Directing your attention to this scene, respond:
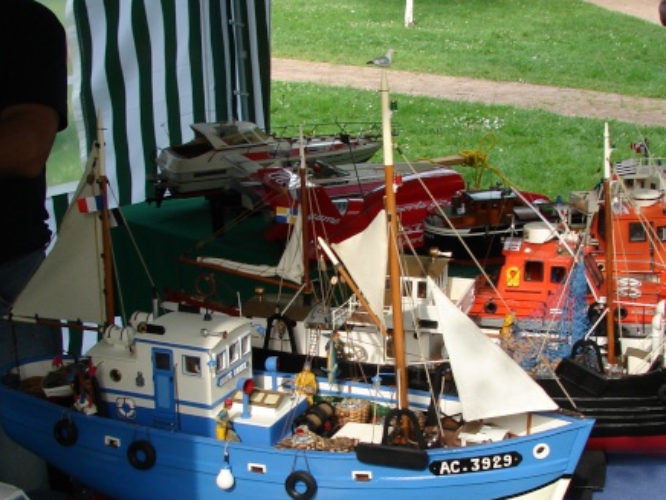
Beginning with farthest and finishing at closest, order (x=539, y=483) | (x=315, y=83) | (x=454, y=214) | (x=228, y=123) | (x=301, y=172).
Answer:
(x=315, y=83) → (x=228, y=123) → (x=454, y=214) → (x=301, y=172) → (x=539, y=483)

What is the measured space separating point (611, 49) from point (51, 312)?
910 inches

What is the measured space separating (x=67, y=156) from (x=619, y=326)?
15.0 feet

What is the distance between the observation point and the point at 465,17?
30524 mm

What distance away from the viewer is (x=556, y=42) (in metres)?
26.2

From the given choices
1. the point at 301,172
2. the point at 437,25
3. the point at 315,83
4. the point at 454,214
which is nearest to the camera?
the point at 301,172

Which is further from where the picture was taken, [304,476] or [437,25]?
[437,25]

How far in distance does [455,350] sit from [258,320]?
1179 mm

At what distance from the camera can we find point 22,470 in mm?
3861

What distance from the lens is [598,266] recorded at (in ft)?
15.3

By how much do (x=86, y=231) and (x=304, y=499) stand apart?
4.22 feet

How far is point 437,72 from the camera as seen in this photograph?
74.5ft

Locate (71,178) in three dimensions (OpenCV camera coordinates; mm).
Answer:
(-1845, -499, 7374)

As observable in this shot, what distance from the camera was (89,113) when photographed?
24.4ft

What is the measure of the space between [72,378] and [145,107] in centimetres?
466

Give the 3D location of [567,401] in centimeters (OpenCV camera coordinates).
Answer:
(83, 53, 354)

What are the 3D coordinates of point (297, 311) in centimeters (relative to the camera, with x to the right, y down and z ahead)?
(-14, 24, 405)

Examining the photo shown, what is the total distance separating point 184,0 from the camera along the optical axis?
8.07 metres

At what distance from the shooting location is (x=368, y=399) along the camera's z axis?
3457 mm

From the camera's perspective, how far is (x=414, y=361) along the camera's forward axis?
3.63 m

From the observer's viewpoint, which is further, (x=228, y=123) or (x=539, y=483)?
(x=228, y=123)

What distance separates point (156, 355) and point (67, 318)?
1.81 feet

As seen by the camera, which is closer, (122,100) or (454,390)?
(454,390)
